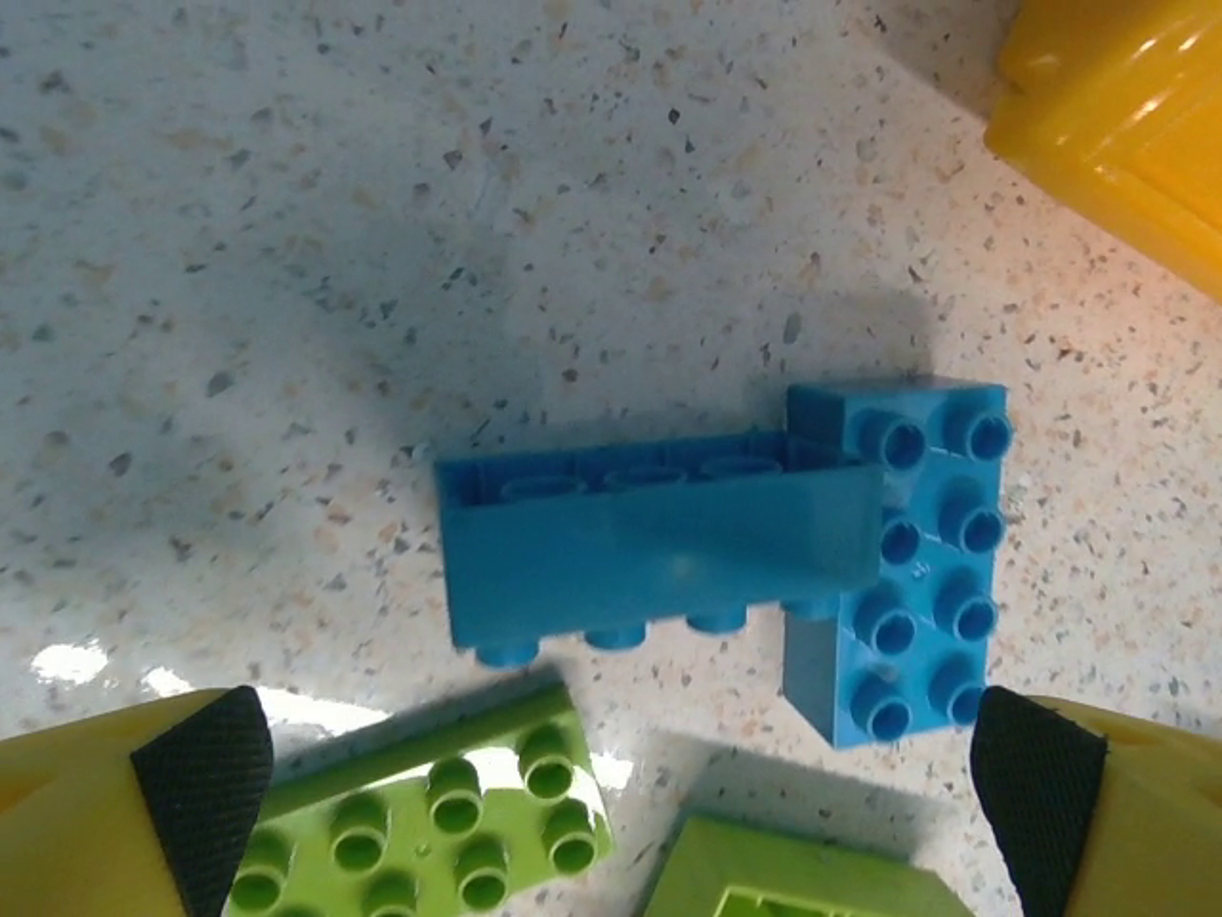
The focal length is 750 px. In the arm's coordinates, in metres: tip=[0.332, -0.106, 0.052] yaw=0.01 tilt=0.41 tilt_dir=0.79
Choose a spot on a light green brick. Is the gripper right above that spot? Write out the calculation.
Light green brick: at (461, 816)
Where the gripper would land: (591, 676)
Offset right in the image ≈ -0.019 m
Offset up in the image ≈ -0.031 m
Image right, in the arm's axes = (cos(yaw), sin(yaw)) = (cos(0.01), sin(0.01)) = (1.000, 0.010)
Image up, in the arm's axes = (-sin(yaw), cos(yaw)) = (-0.010, 1.000)
Move = offset right · image right + offset up · image up = -0.019 · (1.000, 0.010) + (-0.031) · (-0.010, 1.000) = (-0.019, -0.031) m
Target = tip + move = (0.332, -0.106) + (-0.019, -0.031) = (0.313, -0.137) m
Distance to move = √((-0.019)² + (-0.031)²) = 0.036 m
Lined up (within 0.02 m)? 0.036 ≥ 0.02, so no
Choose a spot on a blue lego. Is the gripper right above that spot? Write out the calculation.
Blue lego: at (596, 543)
Where the gripper would land: (591, 676)
Offset right in the image ≈ -0.001 m
Offset up in the image ≈ 0.021 m
Image right, in the arm's axes = (cos(yaw), sin(yaw)) = (cos(0.01), sin(0.01)) = (1.000, 0.010)
Image up, in the arm's axes = (-sin(yaw), cos(yaw)) = (-0.010, 1.000)
Move = offset right · image right + offset up · image up = -0.001 · (1.000, 0.010) + 0.021 · (-0.010, 1.000) = (-0.001, 0.021) m
Target = tip + move = (0.332, -0.106) + (-0.001, 0.021) = (0.331, -0.085) m
Distance to move = √((-0.001)² + 0.021²) = 0.021 m
Lined up (within 0.02 m)? 0.021 ≥ 0.02, so no
